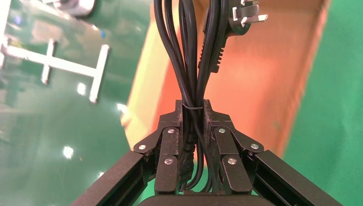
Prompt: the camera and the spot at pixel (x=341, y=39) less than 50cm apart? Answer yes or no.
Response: yes

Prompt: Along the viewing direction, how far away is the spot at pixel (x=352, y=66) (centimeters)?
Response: ~21.2cm

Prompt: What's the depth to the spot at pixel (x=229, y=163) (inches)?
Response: ~3.7in

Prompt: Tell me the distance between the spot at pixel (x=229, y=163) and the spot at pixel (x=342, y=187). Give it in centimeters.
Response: ~19.9cm

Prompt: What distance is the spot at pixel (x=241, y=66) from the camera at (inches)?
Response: ~10.7in

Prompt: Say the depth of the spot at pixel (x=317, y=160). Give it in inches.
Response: ~8.7in

